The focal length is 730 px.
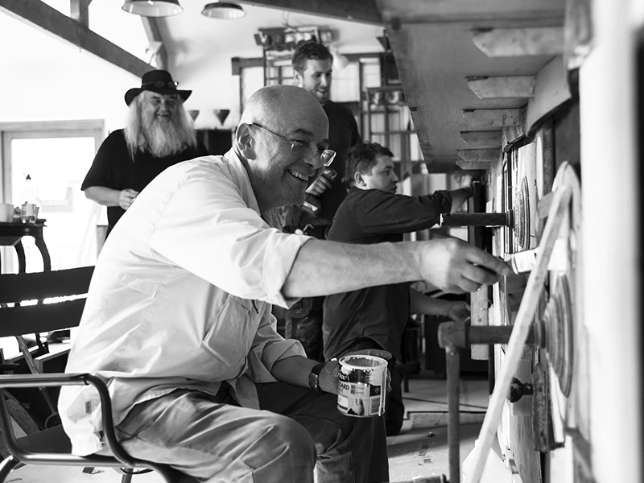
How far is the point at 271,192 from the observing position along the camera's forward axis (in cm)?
178

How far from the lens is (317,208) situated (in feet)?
11.8

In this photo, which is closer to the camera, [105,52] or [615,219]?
[615,219]

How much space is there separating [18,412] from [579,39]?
2.64 metres

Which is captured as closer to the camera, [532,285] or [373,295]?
[532,285]

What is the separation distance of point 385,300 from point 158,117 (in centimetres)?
143

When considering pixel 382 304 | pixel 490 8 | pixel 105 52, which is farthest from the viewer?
pixel 105 52

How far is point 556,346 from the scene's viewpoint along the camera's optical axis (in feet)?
3.31

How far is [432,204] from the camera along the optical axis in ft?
8.93

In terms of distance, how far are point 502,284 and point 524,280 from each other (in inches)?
14.2

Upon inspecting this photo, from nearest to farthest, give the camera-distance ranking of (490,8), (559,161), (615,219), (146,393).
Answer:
(615,219), (490,8), (559,161), (146,393)

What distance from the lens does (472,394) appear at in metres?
4.08

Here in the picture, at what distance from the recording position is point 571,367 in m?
0.91

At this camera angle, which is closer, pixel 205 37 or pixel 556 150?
pixel 556 150

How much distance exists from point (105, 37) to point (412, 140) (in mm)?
3716

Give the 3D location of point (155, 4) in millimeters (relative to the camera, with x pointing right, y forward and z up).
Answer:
(-1178, 5240, 1681)

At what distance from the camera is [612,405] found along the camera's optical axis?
72 cm

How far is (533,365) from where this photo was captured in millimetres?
1481

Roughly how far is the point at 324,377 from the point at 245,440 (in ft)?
1.51

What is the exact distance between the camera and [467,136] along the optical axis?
2.08 m

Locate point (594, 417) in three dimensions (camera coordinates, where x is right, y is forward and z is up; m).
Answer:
(0.30, 0.79, -0.19)

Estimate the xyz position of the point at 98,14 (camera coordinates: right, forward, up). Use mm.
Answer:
(-2506, 8312, 2543)

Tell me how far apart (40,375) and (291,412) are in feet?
2.03
